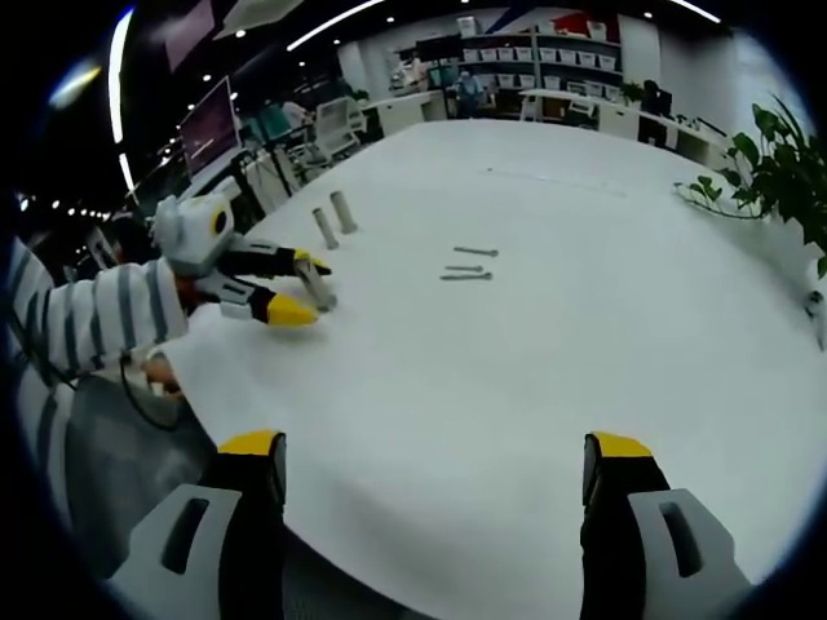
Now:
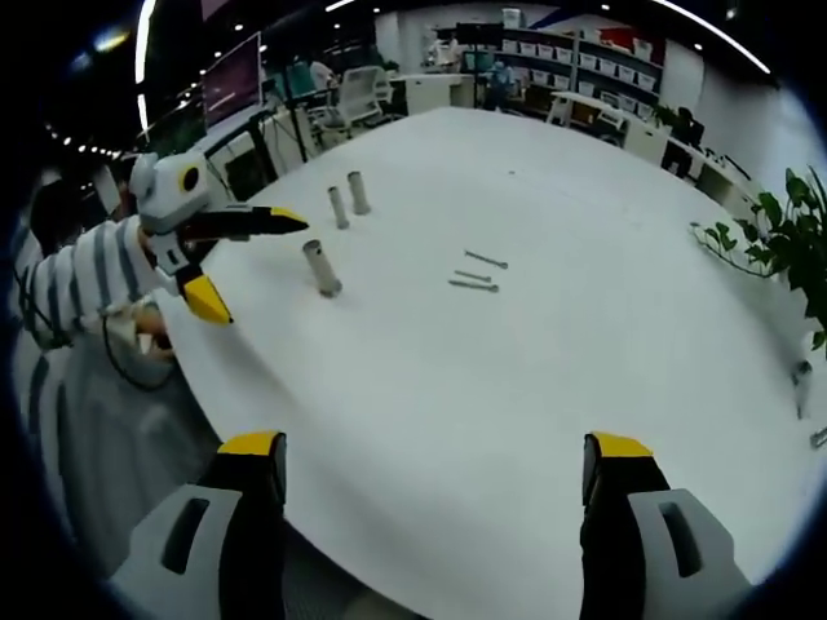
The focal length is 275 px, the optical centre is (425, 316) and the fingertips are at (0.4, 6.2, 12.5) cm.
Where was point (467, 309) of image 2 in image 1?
[461, 302]
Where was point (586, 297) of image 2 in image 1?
[581, 270]
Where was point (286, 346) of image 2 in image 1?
[287, 366]
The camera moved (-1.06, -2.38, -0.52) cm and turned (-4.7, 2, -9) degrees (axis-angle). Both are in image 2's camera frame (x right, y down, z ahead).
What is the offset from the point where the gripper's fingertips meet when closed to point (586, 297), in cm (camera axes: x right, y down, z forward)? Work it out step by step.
Match in image 1: (581, 270)
Lens distortion: large, but it has little effect on this depth
Corrected for the turn = (581, 270) rotated by (4.7, -2, 9) degrees = (578, 272)
Parallax in y = 272 - 297 = -25 px
Pixels from centre = 272 - 316 = -44 px
Depth = (focal length * move down - pixels from centre * move ahead) / parallax = (275 * (-2.38) - (-44) * (-0.52)) / (-25) = (-654.5 - 22.88) / (-25) = -677.38 / (-25) = 27.1 cm
Right of the camera ~ 18.0 cm
Down from the camera ~ -2.1 cm
Offset = (right, down, depth) - fingertips = (18.0, -2.1, 27.1) - (0.4, 6.2, 12.5) = (17.6, -8.3, 14.6) cm
If I closed now, would that point be between the fingertips? no
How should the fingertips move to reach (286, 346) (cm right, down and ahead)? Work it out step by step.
Match in image 1: (287, 366)
Lens distortion: small
Corrected for the turn = (287, 366) rotated by (4.7, -2, 9) degrees = (272, 321)
Parallax in y = 321 - 346 = -25 px
Pixels from centre = 321 - 316 = 5 px
Depth = (focal length * move down - pixels from centre * move ahead) / parallax = (275 * (-2.38) - 5 * (-0.52)) / (-25) = (-654.5 - (-2.6)) / (-25) = -651.9 / (-25) = 26.1 cm
Right of the camera ~ -14.7 cm
Down from the camera ~ 3.2 cm
Offset = (right, down, depth) - fingertips = (-14.7, 3.2, 26.1) - (0.4, 6.2, 12.5) = (-15.1, -3.0, 13.6) cm
If I closed now, would that point be between the fingertips? no
